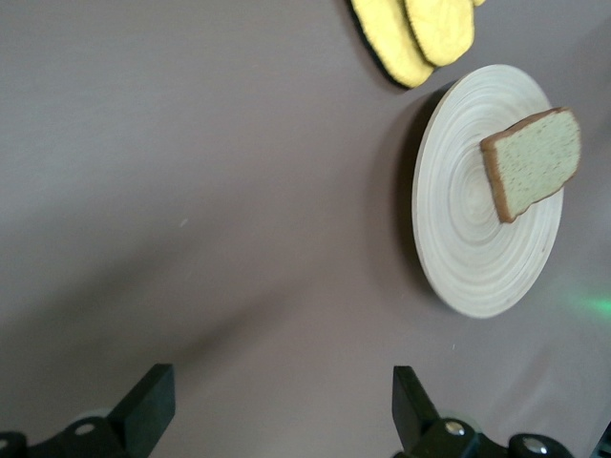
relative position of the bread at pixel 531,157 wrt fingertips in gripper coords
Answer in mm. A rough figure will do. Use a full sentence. Relative to the jaws and in their own frame, the bread at pixel 531,157 is 284 mm to the right, 129 mm up and 300 mm forward.
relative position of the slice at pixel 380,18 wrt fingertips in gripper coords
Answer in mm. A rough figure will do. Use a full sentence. Relative to the jaws and in their own frame, the slice at pixel 380,18 is 77 mm to the right, 246 mm up and 201 mm forward.
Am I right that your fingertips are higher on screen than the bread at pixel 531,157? No.
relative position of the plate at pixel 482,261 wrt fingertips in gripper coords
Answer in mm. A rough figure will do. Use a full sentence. Relative to the jaws and in their own frame, the plate is 228 mm to the right, 0 mm up and 299 mm forward.
